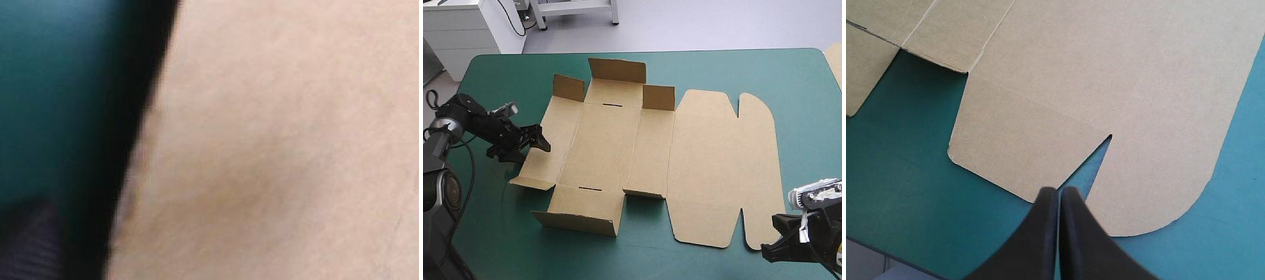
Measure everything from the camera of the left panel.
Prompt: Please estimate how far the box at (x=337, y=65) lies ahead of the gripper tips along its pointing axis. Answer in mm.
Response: approximately 30 millimeters

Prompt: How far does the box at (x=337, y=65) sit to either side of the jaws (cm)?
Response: 2.2 centimeters right

